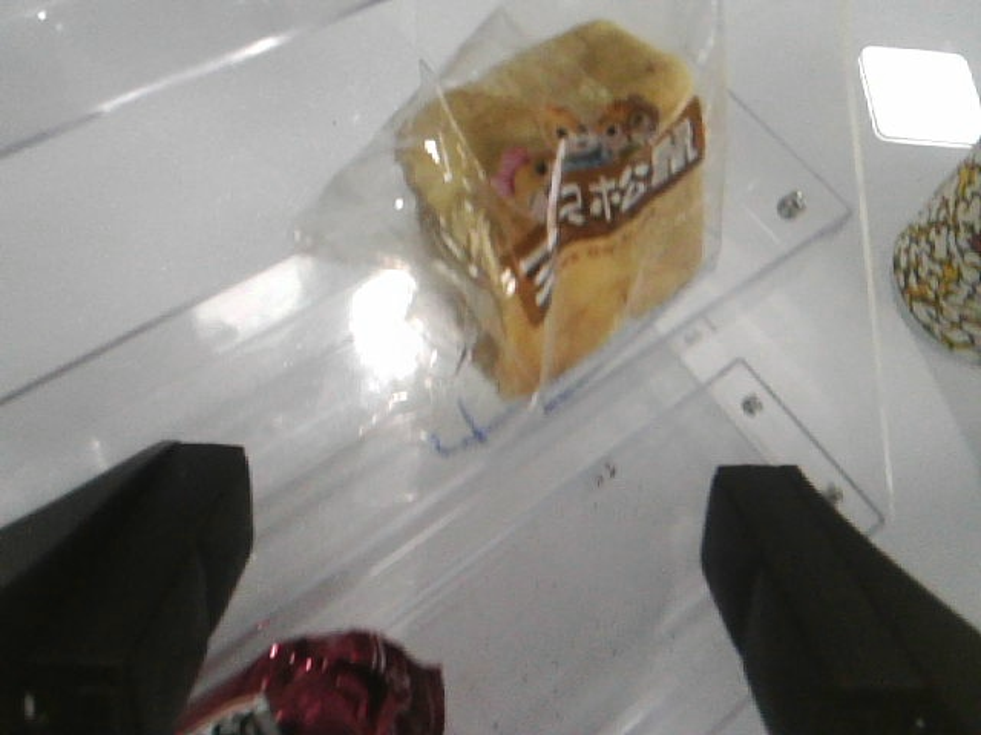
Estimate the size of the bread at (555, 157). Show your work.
Actual size ≈ 7.5 cm
Edges: (507, 62), (634, 315)
Size in the image = √((634 - 507)² + (315 - 62)²) = 283 px
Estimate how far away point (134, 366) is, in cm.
32.3
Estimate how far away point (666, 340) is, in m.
0.351
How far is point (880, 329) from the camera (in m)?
0.363
